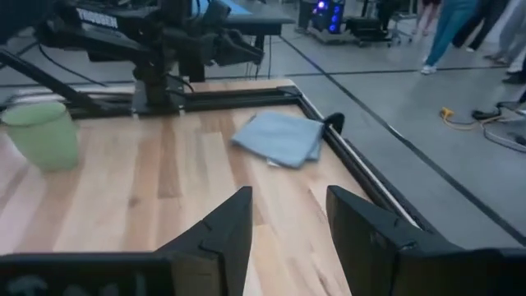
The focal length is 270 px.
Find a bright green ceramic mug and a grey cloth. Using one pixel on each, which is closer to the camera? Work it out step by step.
Bright green ceramic mug: at (39, 122), depth ≈ 41.2 cm
Grey cloth: at (280, 136), depth ≈ 58.6 cm
Depths: 41.2 < 58.6
Closer: bright green ceramic mug
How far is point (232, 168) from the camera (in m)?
0.513
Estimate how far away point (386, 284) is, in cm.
6.3
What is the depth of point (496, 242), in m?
1.408
